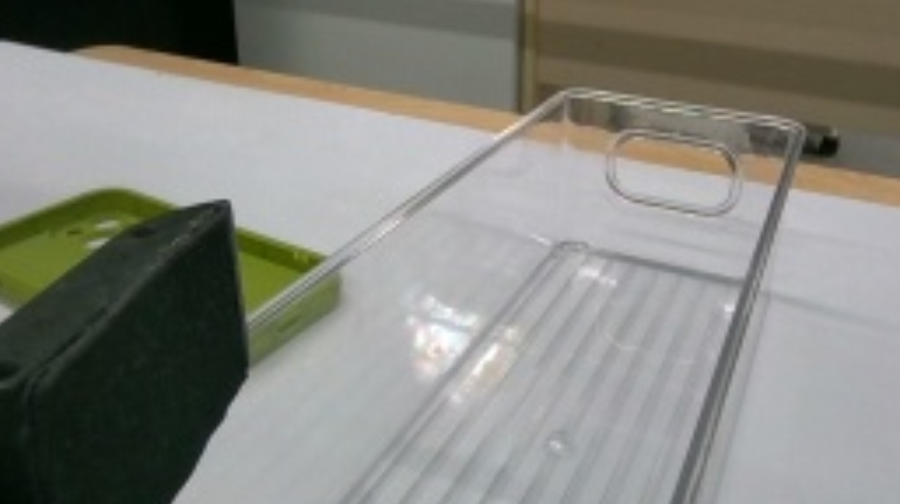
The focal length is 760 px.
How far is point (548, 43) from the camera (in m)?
1.60
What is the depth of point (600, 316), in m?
0.29
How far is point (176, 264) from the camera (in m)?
0.08
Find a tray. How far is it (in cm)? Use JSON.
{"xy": [506, 393], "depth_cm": 25.0}
